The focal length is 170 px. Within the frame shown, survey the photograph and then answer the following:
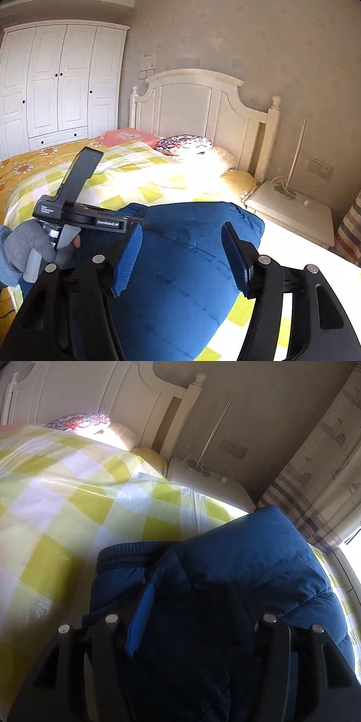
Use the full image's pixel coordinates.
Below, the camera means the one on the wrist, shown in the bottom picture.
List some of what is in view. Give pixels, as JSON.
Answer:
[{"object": "yellow-checked bed cover", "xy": [39, 505]}]

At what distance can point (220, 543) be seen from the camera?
13.6cm

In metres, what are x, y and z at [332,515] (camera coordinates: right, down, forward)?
(0.616, -0.108, 0.490)

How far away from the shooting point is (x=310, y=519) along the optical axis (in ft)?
2.177

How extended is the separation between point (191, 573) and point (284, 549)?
0.091 meters

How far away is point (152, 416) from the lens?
0.760 meters

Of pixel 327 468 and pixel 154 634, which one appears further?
pixel 327 468

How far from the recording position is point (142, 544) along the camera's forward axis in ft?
0.467

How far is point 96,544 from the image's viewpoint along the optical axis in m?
0.183

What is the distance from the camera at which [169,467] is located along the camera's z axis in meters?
0.859

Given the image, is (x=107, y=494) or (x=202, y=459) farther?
(x=202, y=459)

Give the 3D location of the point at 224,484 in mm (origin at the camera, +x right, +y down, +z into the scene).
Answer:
(243, -323, 910)

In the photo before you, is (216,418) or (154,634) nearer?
(154,634)

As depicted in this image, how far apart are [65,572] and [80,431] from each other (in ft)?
2.207

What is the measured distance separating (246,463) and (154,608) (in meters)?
1.131

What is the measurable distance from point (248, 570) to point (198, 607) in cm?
4.9

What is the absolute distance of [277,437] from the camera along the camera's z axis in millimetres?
833

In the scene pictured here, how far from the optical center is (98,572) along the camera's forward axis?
125mm
